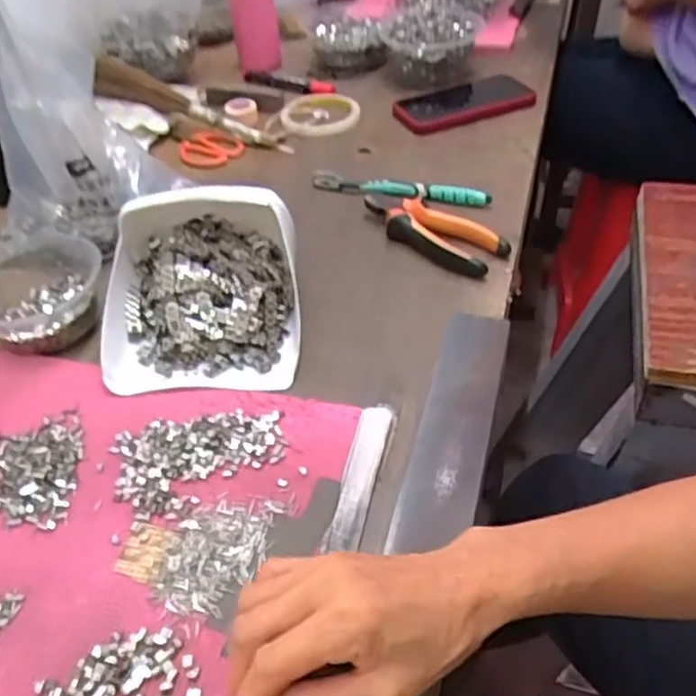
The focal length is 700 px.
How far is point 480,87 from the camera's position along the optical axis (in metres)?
0.898

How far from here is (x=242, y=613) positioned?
33.4 cm

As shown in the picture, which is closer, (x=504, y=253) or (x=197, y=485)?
(x=197, y=485)

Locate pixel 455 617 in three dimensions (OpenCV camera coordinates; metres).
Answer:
(0.050, 0.125, 0.326)

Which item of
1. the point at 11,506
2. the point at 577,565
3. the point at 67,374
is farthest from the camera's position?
the point at 67,374

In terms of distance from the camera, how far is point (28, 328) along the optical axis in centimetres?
55.4

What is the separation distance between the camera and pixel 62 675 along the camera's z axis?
374mm

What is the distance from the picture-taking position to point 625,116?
1.167 metres

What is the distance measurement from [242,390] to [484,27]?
2.429 feet

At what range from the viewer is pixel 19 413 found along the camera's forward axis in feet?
1.689

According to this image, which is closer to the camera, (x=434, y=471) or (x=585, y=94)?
(x=434, y=471)

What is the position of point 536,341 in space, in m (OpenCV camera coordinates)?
(0.422, -0.014, 1.579)

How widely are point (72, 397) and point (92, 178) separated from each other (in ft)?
0.673

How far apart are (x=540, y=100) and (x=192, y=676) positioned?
2.466 feet

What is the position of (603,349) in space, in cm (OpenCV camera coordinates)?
(34.0, 0.2, 93.9)

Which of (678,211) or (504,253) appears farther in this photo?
(678,211)

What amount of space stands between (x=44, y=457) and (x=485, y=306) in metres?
0.357

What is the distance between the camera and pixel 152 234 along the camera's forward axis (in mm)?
611

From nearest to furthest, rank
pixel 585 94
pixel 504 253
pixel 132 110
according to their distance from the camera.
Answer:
1. pixel 504 253
2. pixel 132 110
3. pixel 585 94

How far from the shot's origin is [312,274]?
62.4 centimetres

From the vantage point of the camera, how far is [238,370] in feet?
1.781

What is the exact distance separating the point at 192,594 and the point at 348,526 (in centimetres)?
9.9

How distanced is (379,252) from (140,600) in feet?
1.232
